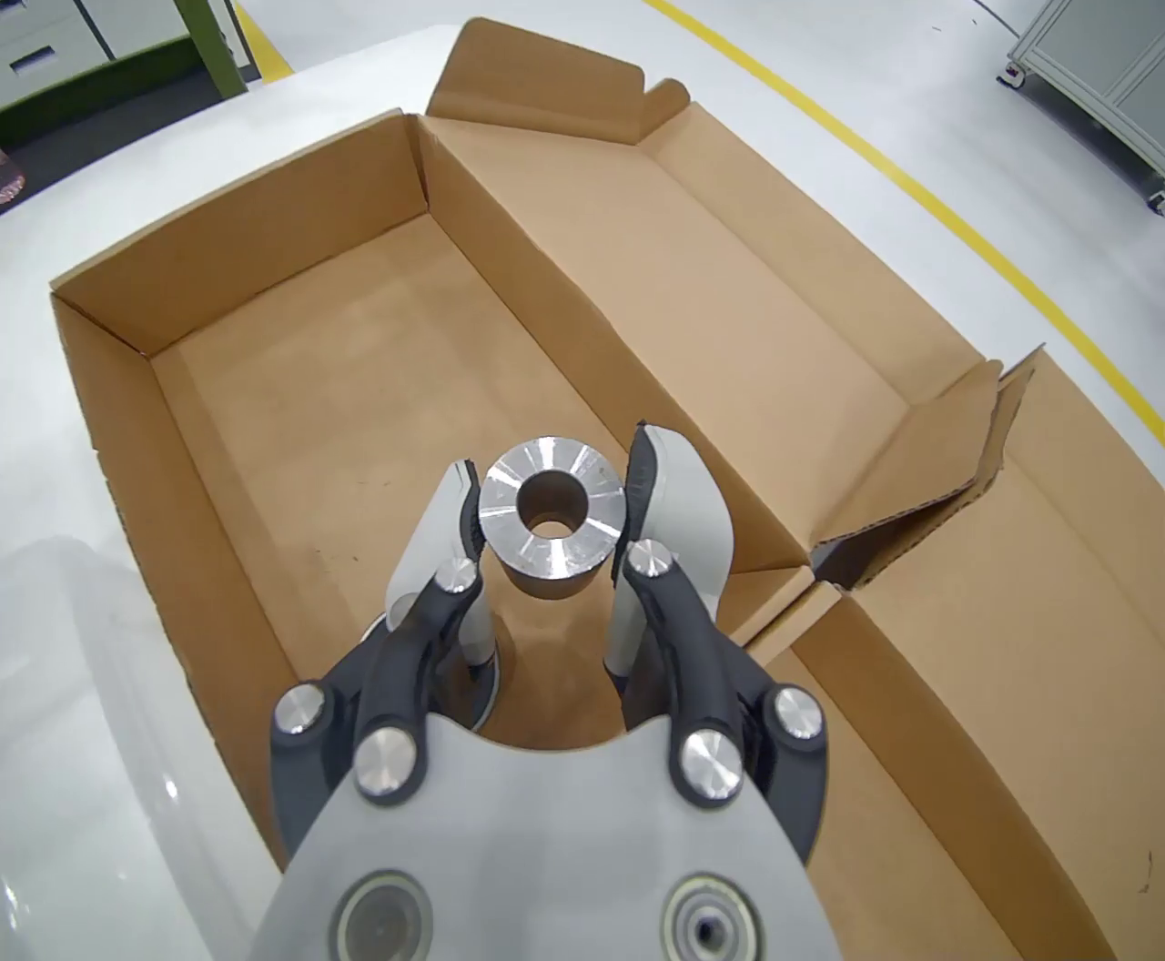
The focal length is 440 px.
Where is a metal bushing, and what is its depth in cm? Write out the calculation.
Location: (598, 501)
Edges: (511, 449), (596, 572)
Size in the image = √((596 - 511)² + (572 - 449)²) = 150 px
Real size ≈ 4.0 cm
Distance from the camera = focal length × real size / size in the image = 440 × 4.0 / 150 = 11.7 cm
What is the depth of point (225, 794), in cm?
13.3
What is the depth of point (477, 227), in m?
0.249
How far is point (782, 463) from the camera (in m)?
0.183
